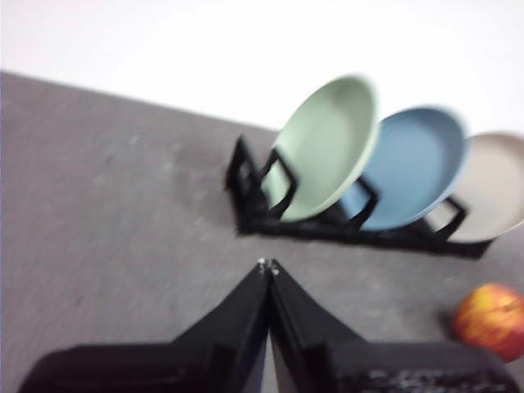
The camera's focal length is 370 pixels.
[request] Seen through the front of a slide of this image, which side holds the apple, right or left?
[reply] right
[request] If a tag for the gripper must sit beside it facing away from the apple, should it go on the gripper's left or right side?
[reply] left
